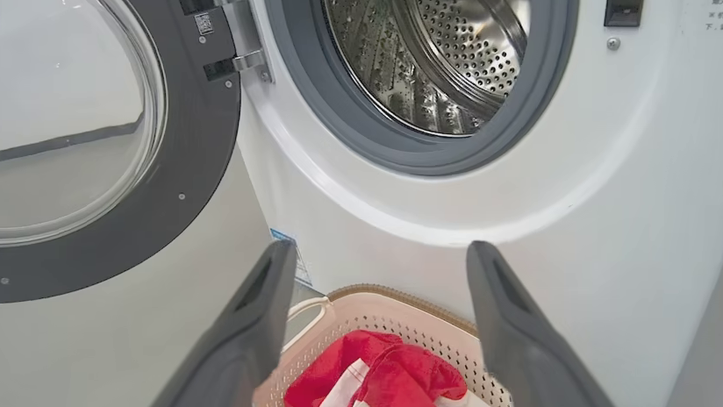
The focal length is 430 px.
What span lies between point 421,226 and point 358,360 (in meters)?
0.175

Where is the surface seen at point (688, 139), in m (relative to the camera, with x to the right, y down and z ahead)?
(0.223, -0.044, 0.290)

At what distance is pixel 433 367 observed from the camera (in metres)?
0.473

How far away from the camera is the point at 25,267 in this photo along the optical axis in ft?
1.600

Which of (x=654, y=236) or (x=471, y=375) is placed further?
(x=471, y=375)

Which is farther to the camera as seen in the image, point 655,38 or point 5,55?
point 5,55

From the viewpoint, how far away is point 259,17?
21.09 inches

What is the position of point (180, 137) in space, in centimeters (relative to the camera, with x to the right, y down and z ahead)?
(-22.3, -8.1, 53.3)

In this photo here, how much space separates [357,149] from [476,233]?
0.587ft

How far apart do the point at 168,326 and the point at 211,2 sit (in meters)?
0.600

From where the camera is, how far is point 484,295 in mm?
91

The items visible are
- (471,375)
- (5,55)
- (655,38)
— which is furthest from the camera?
(471,375)

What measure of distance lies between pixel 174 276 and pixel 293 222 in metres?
0.424

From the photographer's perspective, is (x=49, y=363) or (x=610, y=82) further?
(x=49, y=363)

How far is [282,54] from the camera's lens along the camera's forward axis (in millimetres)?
542

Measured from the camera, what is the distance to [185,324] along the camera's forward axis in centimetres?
81.6

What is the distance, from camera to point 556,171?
0.383m

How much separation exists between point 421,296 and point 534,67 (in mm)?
333

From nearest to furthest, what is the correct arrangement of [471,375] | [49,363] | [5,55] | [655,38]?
[655,38]
[5,55]
[471,375]
[49,363]

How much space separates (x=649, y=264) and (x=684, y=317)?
2.31 inches

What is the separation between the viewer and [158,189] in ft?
1.770

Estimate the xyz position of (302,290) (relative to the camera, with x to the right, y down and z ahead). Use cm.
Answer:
(-11.4, 16.4, 80.8)

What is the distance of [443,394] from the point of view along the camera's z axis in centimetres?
47.3
